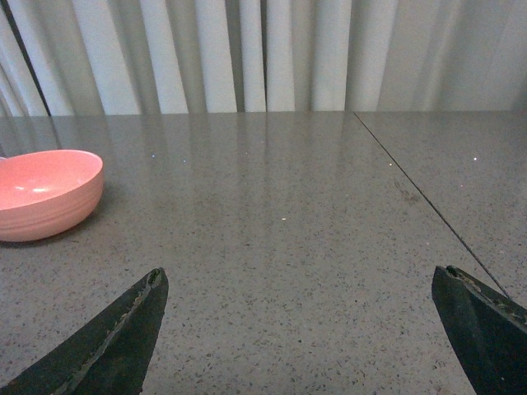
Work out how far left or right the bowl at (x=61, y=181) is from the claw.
Left 244 millimetres
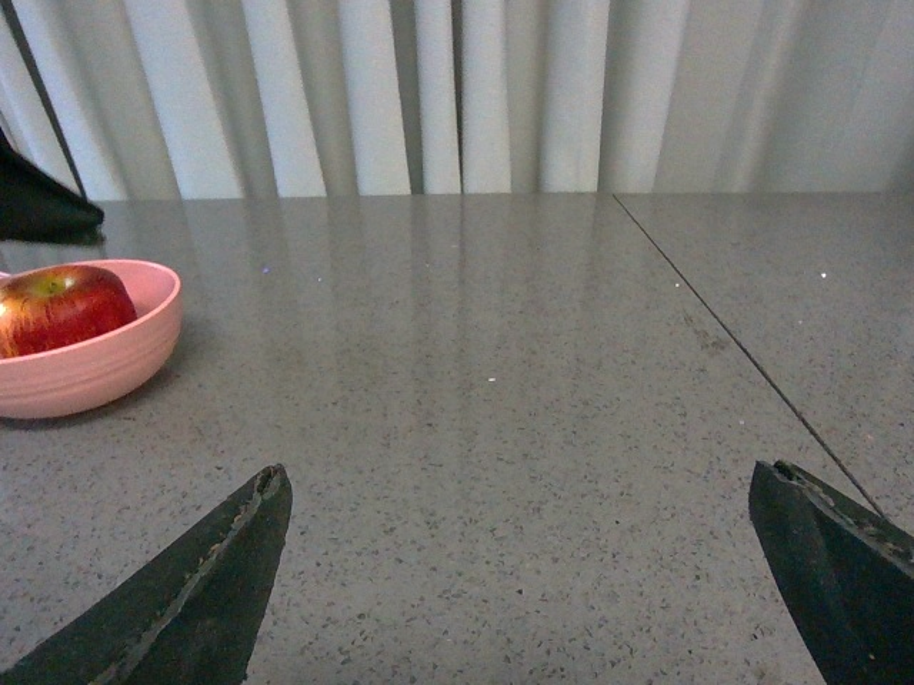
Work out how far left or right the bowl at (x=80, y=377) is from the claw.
Left 197 millimetres
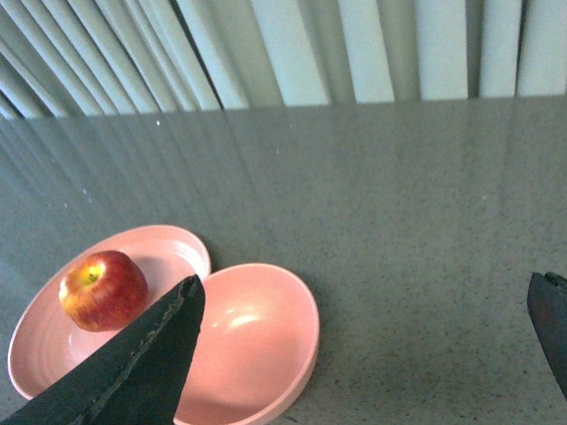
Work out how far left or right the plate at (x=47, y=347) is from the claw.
Left 273 millimetres
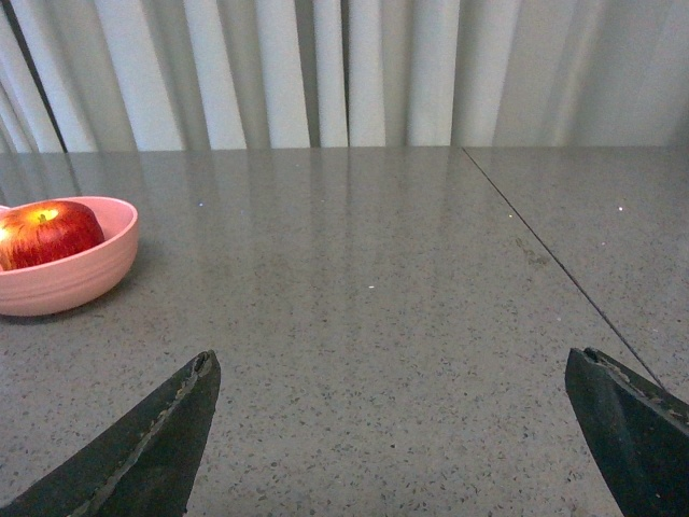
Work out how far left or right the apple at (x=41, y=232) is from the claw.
Left 225 millimetres
